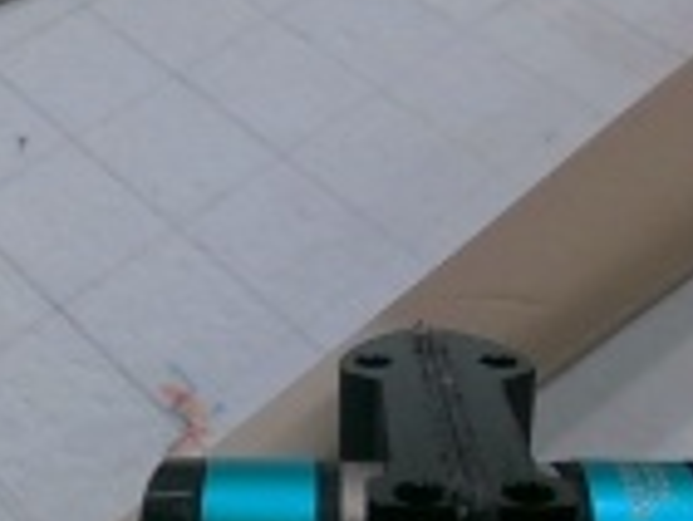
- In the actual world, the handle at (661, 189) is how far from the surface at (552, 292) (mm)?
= 25
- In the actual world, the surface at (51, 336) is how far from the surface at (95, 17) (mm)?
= 63
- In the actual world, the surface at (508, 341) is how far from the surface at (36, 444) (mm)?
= 55
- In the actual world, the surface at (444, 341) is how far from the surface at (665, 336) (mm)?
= 51
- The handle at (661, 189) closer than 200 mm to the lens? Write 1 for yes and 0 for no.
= 1
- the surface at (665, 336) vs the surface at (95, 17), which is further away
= surface at (95, 17)
